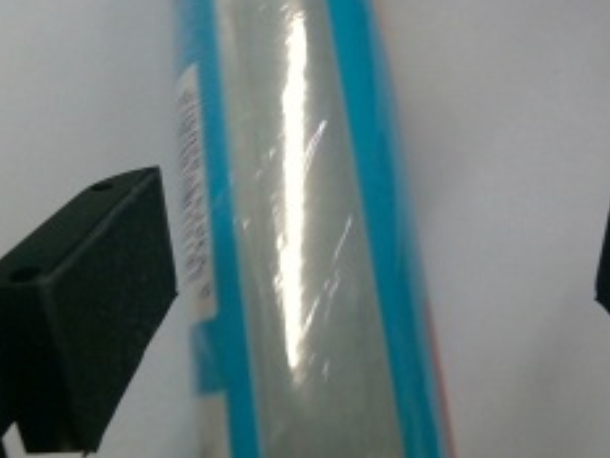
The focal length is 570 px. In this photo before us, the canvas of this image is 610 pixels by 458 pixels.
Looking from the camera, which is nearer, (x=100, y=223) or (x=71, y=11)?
(x=100, y=223)

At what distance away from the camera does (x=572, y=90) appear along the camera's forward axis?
0.18 metres

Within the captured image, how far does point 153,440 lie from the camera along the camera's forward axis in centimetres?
16.4

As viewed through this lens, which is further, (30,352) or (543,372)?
(543,372)

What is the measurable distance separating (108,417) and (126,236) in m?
0.03

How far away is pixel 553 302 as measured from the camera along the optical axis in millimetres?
168

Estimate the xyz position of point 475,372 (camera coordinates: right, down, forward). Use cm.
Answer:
(5.0, 4.2, 16.3)

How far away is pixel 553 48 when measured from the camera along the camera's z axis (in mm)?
189

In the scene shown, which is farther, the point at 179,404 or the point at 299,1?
the point at 179,404

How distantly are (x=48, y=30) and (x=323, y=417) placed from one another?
0.16 meters

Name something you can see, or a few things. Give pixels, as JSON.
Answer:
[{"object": "cling-film roll", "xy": [302, 229]}]

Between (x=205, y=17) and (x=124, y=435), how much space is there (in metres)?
0.12

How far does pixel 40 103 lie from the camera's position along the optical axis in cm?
18.8

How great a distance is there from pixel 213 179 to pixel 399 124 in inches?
3.02

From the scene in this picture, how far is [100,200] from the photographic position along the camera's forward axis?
89mm

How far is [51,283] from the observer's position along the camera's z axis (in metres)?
0.07

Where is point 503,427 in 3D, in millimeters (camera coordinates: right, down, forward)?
(57, 57, 160)

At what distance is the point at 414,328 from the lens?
12.3cm
